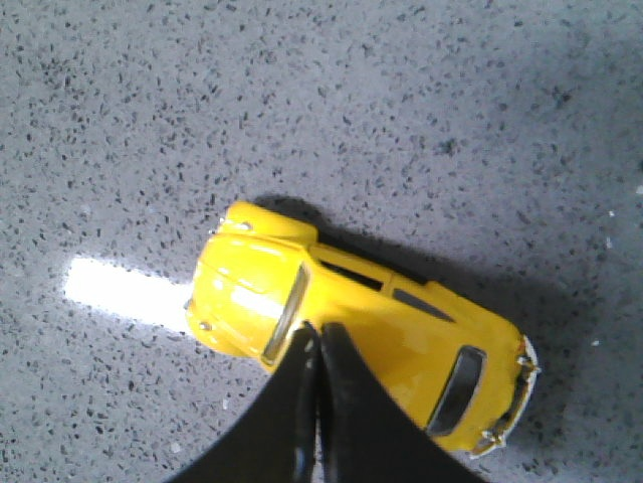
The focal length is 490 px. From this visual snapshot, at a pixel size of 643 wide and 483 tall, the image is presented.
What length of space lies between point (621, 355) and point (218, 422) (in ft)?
0.440

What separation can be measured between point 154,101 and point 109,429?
0.119 meters

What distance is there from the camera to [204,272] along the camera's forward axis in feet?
0.480

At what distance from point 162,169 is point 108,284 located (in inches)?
1.81

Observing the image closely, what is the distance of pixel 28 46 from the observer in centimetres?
18.5

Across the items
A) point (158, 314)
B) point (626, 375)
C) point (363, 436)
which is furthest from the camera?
point (158, 314)

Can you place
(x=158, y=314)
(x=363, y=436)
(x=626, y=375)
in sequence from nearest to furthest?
(x=363, y=436) < (x=626, y=375) < (x=158, y=314)

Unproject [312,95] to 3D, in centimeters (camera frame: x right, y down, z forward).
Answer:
(-0.4, -4.7, 17.0)

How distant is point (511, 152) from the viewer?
161 millimetres

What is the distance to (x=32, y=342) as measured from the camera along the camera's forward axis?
18.3 cm

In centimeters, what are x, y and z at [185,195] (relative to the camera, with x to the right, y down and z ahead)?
(-5.0, -1.3, 17.6)

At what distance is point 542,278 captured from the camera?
0.159 m

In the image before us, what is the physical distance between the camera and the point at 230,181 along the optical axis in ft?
0.569

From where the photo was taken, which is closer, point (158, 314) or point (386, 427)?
point (386, 427)

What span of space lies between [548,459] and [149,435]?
135 millimetres

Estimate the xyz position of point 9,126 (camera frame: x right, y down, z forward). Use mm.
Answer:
(-118, -39, 186)

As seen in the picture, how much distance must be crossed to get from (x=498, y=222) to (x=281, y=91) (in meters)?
0.086

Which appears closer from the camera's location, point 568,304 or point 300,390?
point 300,390

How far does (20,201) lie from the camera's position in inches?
7.27

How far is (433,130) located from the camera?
164mm

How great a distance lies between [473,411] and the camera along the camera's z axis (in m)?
0.131

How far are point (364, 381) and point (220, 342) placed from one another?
0.069 metres
